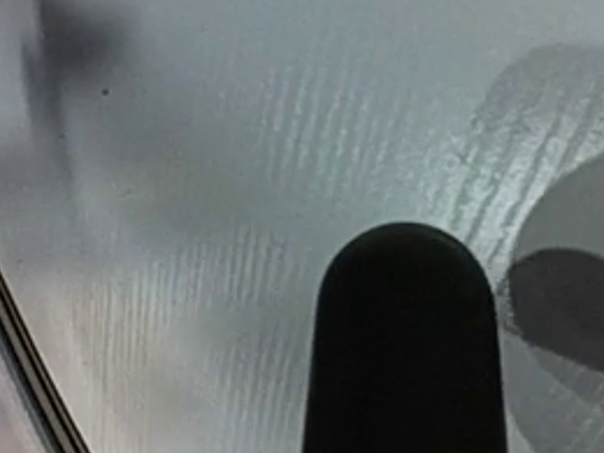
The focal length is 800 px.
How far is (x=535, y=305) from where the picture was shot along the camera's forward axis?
0.118 meters

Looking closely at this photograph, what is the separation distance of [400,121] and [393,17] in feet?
0.059

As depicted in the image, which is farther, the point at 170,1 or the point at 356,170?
the point at 170,1

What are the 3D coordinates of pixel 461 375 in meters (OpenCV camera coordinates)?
(0.018, 0.017, 0.087)

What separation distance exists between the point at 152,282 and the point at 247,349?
0.055m

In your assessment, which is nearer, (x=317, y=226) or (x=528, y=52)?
(x=528, y=52)

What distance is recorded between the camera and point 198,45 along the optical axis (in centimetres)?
18.9

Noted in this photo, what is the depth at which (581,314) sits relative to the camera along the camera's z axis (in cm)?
11.2

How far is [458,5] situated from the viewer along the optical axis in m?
0.118

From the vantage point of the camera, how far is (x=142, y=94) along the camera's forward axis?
22.0 centimetres

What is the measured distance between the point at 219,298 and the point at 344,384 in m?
0.120

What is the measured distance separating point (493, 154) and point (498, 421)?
47 millimetres

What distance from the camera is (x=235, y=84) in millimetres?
178

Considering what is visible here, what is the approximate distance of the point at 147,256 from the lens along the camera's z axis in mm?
241

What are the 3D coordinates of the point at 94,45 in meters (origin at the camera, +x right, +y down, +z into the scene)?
(-0.067, -0.057, 0.245)

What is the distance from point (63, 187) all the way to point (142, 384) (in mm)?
82

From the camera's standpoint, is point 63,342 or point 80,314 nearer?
point 80,314

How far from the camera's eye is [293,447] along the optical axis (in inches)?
7.53

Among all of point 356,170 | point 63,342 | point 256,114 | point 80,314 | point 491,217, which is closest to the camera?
point 491,217

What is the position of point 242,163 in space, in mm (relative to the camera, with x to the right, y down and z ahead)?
(-14, -14, 181)

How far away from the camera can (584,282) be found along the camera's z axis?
110 millimetres

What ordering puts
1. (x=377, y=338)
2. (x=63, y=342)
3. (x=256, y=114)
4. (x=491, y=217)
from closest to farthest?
(x=377, y=338) < (x=491, y=217) < (x=256, y=114) < (x=63, y=342)

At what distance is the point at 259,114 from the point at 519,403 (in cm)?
8.3
